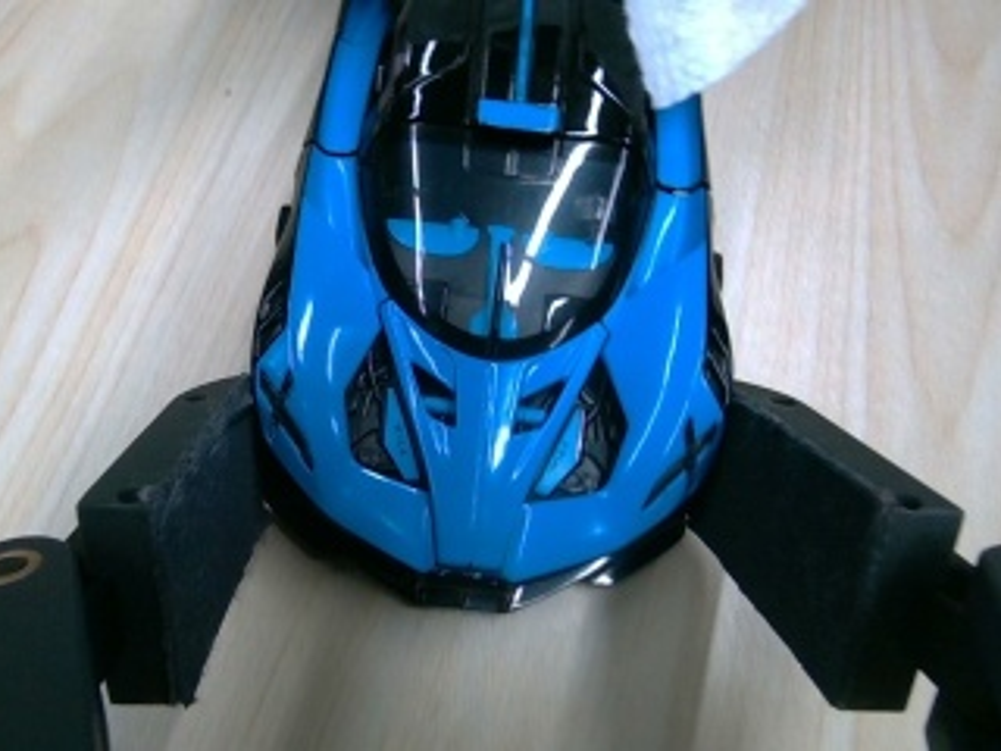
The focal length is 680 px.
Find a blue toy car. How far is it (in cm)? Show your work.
Position in the image: (495, 361)
Endpoints: (261, 305), (721, 305)
Apparent size = 721 - 261 = 460 px
Real size ~ 5.8 cm
Depth = focal length * real size / apparent size = 680 * 5.8 / 460 = 8.6 cm
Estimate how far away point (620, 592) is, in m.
0.10
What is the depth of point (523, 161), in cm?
8.8
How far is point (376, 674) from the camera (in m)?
0.10
